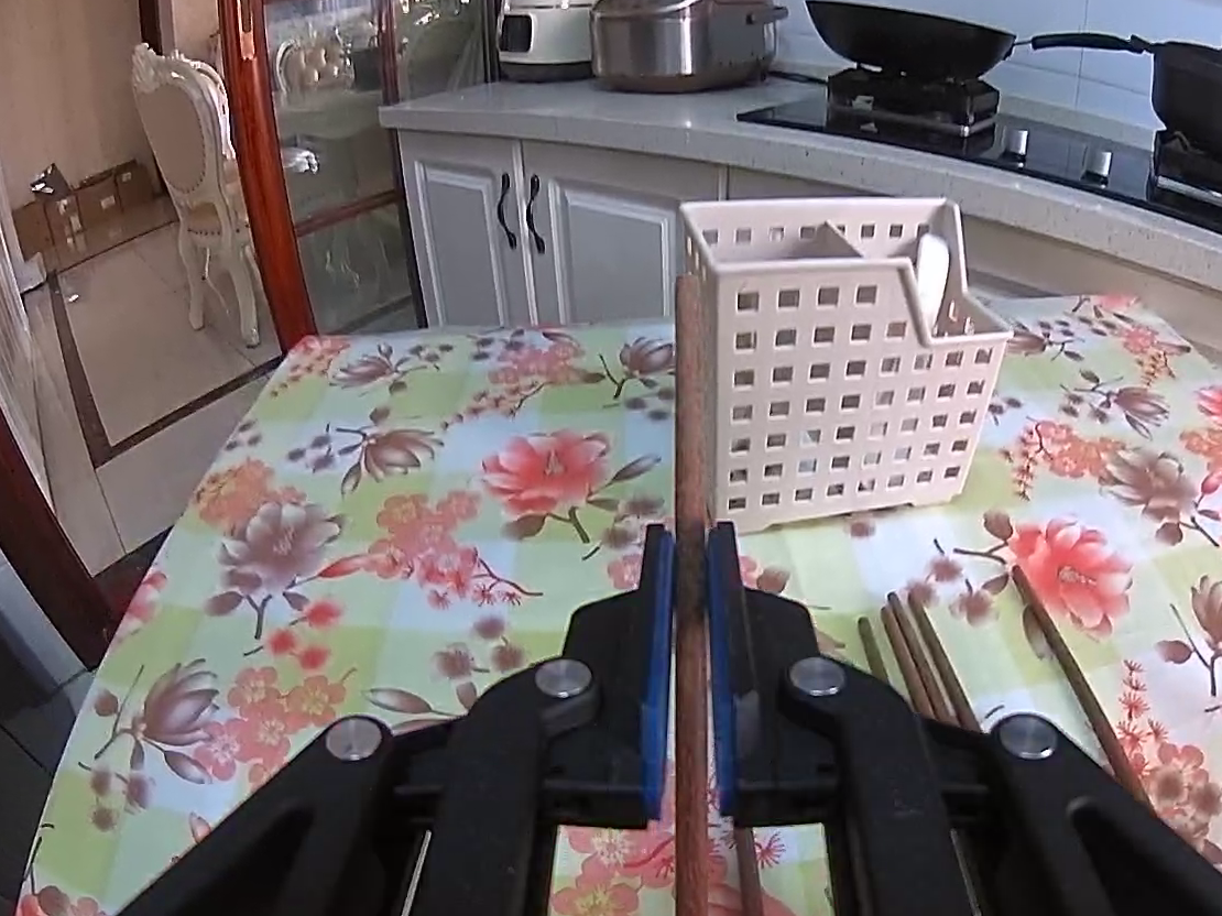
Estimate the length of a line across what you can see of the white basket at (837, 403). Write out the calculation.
True size ≈ 16.1 cm
Edge pixels: (838, 199), (869, 508)
Apparent size = √((869 − 838)² + (508 − 199)²) = 311 px
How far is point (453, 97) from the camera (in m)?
1.207
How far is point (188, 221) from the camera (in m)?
1.949
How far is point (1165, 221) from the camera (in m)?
0.549
